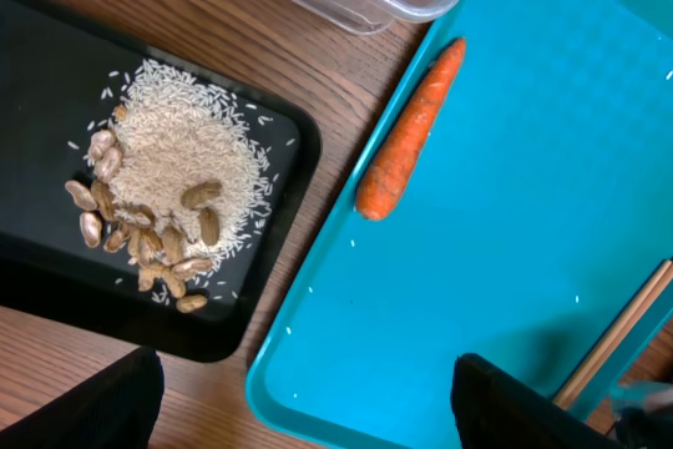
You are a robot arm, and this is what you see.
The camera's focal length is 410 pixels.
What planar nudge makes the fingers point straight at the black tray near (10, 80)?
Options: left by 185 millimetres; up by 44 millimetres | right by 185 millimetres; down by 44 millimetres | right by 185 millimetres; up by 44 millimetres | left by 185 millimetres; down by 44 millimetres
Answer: left by 185 millimetres; up by 44 millimetres
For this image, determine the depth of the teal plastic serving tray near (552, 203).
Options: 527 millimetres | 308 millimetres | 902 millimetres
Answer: 308 millimetres
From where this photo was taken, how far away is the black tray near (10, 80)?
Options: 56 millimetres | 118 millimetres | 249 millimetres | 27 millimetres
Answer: 249 millimetres
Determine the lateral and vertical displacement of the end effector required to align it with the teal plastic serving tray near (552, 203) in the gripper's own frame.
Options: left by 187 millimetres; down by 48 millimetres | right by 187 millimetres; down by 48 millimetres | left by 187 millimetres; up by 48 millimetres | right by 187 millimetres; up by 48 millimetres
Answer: right by 187 millimetres; down by 48 millimetres
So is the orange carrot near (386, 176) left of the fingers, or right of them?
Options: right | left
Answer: right
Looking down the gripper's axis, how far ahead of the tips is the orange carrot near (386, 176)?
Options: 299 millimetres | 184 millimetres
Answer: 184 millimetres
